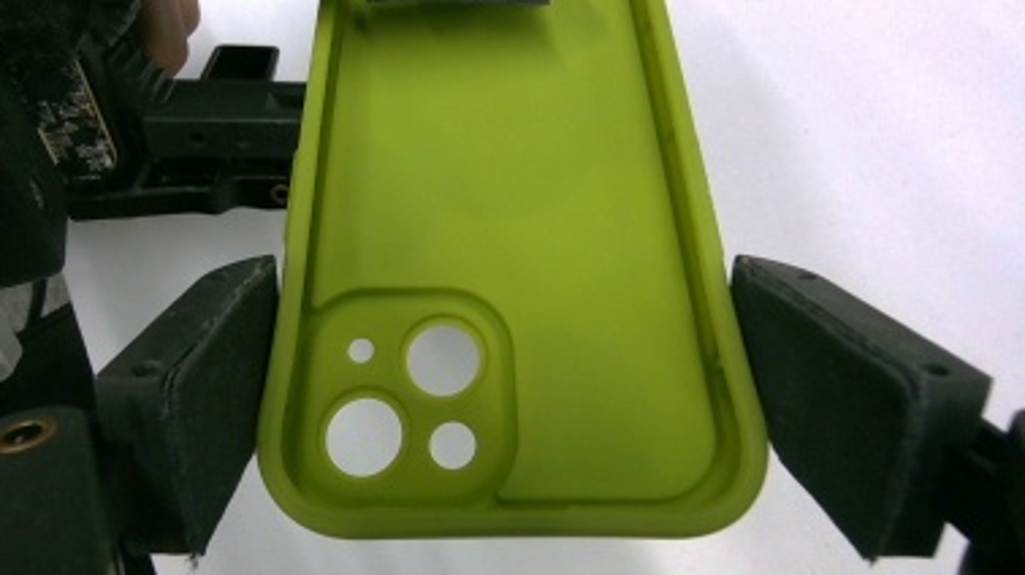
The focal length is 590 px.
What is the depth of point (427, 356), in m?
0.217
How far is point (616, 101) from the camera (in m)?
0.116
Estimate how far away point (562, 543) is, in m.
0.198
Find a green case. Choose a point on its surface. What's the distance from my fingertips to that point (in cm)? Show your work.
Where the fingertips would meet: at (494, 296), depth ≈ 11.2 cm
Green case: at (503, 210), depth ≈ 10.1 cm
Ahead = object depth − fingertip depth = 10.1 − 11.2 = -1.1 cm
Right of the fingertips ≈ 0.1 cm
Down from the fingertips ≈ -1.6 cm
Straight-line distance = √(ahead² + right² + down²) = √((-1.1)² + 0.1² + (-1.6)²) = 1.9 cm
